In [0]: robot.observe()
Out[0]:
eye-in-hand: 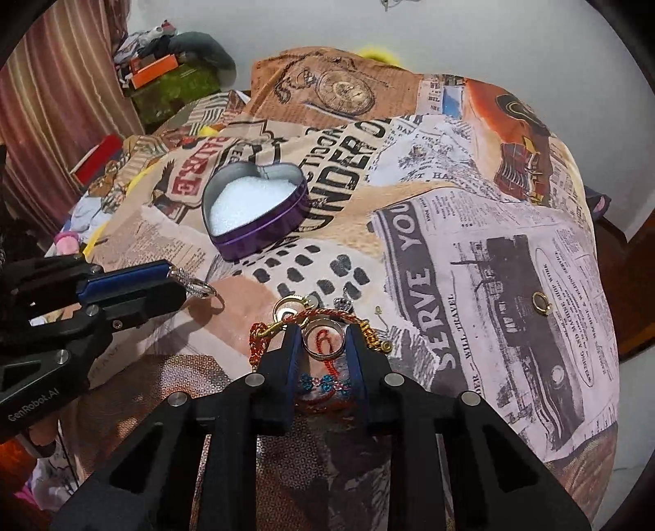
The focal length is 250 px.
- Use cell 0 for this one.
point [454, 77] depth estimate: 48.0 centimeters.
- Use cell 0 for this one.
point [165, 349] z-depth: 12.1 centimeters.
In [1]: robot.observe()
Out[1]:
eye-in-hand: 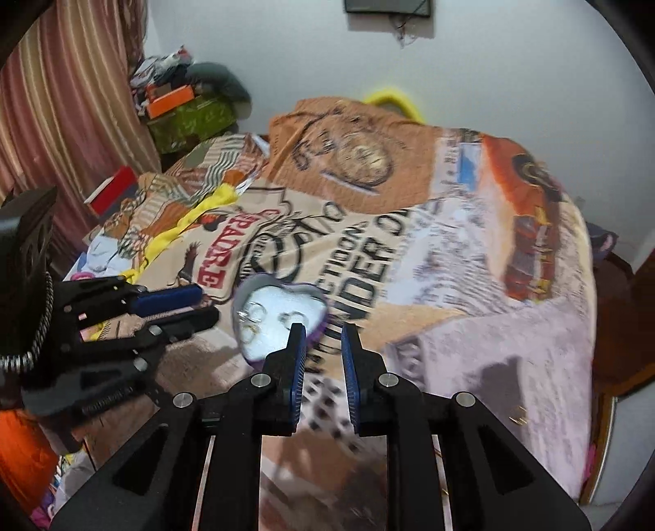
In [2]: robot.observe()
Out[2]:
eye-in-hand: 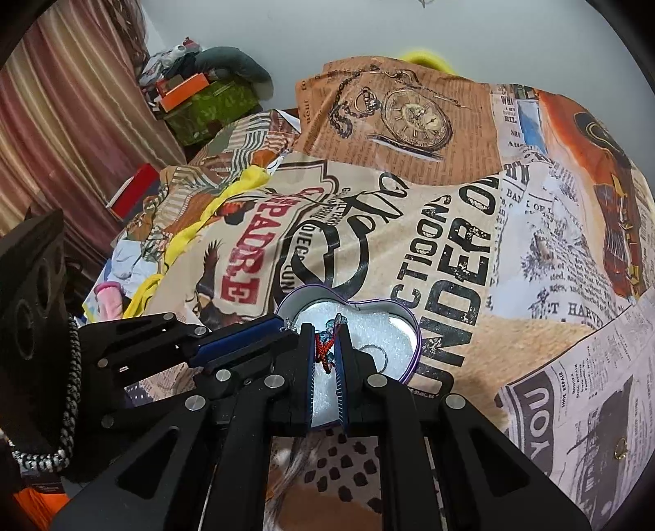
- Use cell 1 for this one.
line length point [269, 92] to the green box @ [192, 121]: 51.1 centimeters.
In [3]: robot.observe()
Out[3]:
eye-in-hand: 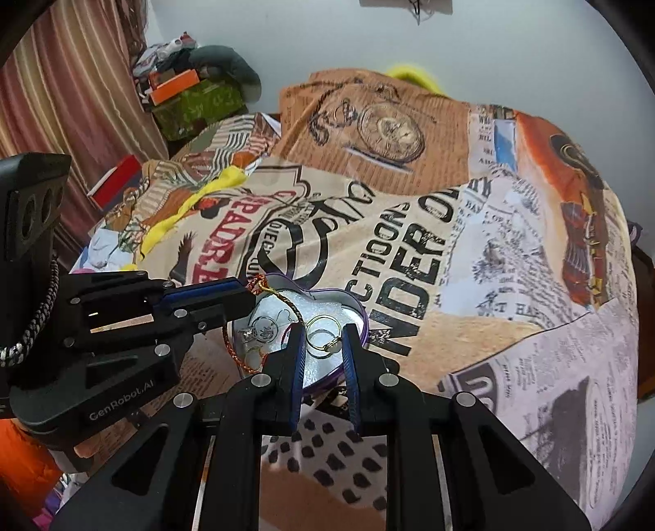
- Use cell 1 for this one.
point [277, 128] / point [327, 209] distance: 25.2 centimeters.
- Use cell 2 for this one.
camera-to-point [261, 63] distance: 110.9 centimeters.
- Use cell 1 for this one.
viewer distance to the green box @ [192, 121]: 117.2 centimeters.
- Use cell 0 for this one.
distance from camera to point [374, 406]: 6.9 centimeters.
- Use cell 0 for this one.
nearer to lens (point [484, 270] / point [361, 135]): Point [484, 270].
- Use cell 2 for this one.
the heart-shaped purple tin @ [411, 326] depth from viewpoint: 14.7 centimeters.
